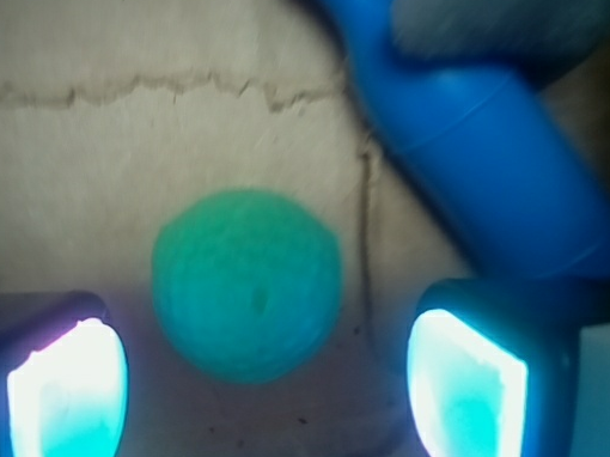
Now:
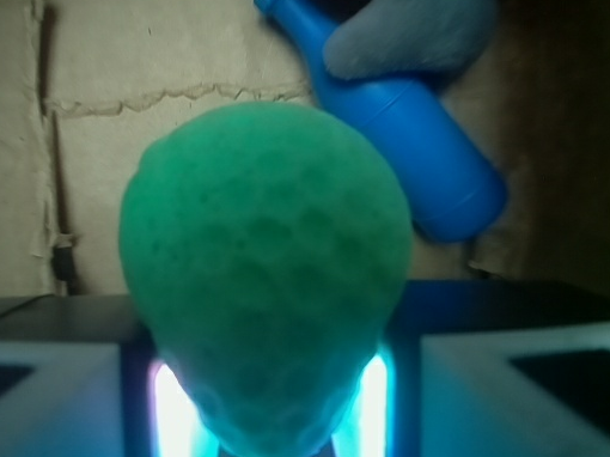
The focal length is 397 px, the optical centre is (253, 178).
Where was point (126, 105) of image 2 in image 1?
[80, 94]
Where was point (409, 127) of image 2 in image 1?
[509, 142]
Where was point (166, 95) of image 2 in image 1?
[140, 83]
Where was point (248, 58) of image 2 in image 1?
[260, 40]
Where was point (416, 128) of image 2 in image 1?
[519, 144]
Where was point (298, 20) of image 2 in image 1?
out of view
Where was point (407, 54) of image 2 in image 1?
[526, 21]
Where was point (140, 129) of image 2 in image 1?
[97, 131]
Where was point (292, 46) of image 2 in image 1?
[322, 28]
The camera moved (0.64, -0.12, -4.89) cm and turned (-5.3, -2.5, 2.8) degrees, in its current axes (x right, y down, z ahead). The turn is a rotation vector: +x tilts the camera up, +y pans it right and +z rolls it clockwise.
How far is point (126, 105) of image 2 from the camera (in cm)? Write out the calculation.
Same point in image 1: (80, 94)
Lens distortion: small
Without the rotation = (80, 94) rotated by (5.3, 2.5, -2.8) degrees = (92, 65)
Disparity in y = 65 - 105 = -40 px
Pixels from centre = 65 - 178 = -113 px
Depth = (focal length * move down - pixels from centre * move ahead) / disparity = (397 * (-0.12) - (-113) * (-4.89)) / (-40) = (-47.64 - 552.57) / (-40) = -600.21 / (-40) = 15.0 cm
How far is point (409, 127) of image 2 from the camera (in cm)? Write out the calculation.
Same point in image 1: (509, 142)
Lens distortion: too large to triangulate
Depth by eye ~ 12.6 cm
